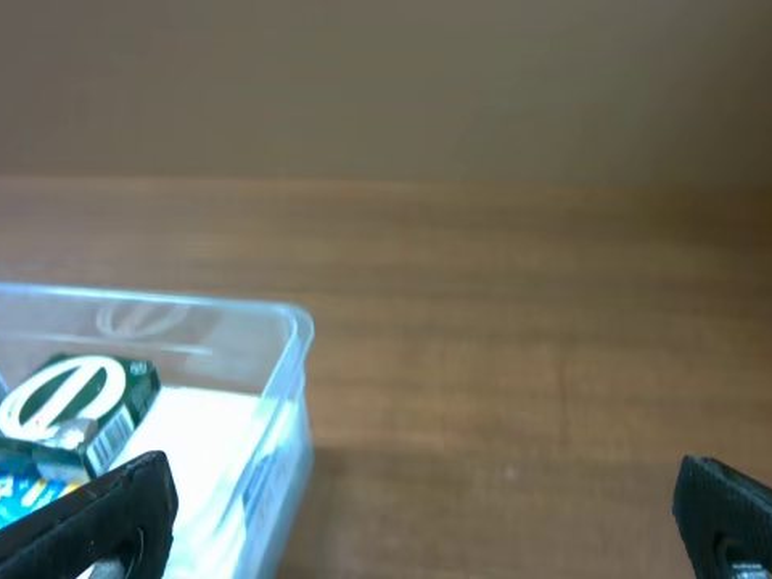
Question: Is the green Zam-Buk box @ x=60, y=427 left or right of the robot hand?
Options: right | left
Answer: left

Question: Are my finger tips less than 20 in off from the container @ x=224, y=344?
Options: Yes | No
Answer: Yes

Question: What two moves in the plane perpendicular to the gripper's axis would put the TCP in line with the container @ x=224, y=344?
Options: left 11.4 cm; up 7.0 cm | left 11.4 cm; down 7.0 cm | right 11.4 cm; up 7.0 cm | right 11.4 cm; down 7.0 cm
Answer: left 11.4 cm; down 7.0 cm

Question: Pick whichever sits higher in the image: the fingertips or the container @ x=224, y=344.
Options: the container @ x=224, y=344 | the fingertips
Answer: the container @ x=224, y=344

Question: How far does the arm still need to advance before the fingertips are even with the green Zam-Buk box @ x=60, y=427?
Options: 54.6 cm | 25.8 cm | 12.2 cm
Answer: 12.2 cm

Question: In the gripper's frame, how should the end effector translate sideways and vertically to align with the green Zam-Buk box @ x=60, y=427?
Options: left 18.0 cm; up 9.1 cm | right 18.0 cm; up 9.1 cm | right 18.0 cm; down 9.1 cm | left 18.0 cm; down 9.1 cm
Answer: left 18.0 cm; down 9.1 cm

